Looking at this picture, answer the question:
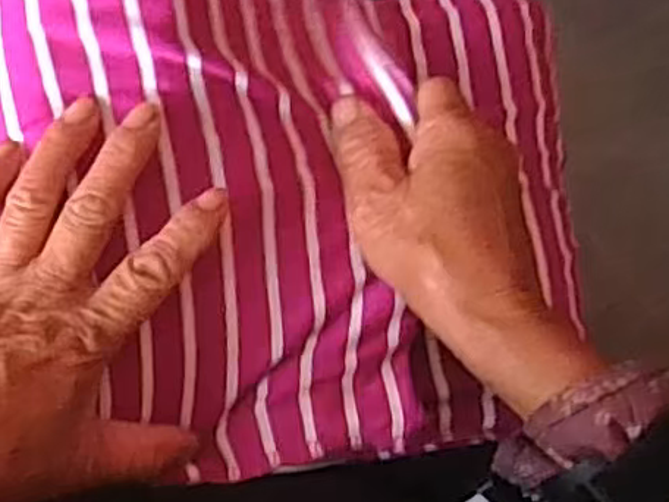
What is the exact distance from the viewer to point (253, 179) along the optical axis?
383mm

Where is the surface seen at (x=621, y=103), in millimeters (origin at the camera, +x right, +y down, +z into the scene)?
(318, -163, 1100)

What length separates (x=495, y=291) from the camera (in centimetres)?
35.0

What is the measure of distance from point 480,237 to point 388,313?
57 mm

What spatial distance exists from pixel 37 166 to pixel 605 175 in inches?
36.03

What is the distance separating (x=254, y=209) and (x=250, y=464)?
4.20 inches

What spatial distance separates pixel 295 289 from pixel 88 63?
4.94 inches

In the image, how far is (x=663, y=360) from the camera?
3.812 feet

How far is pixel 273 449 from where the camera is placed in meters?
0.36

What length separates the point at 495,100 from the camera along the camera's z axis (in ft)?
1.47

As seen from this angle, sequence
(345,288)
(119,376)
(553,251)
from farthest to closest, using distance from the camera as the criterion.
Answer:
(553,251), (345,288), (119,376)

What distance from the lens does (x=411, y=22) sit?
17.59 inches

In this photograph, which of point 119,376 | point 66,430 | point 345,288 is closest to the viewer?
point 66,430

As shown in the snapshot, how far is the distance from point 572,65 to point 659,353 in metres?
0.36

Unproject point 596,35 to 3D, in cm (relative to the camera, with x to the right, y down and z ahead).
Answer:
(28.3, -23.4, 107.7)

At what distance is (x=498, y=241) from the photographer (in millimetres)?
361

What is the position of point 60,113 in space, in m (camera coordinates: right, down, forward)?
(-0.110, -0.055, 0.357)

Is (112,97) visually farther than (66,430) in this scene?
Yes

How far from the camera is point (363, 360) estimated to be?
386 millimetres

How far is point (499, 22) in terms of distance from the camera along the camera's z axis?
0.46 metres

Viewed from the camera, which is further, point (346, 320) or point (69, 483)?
point (346, 320)

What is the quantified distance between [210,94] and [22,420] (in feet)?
0.51
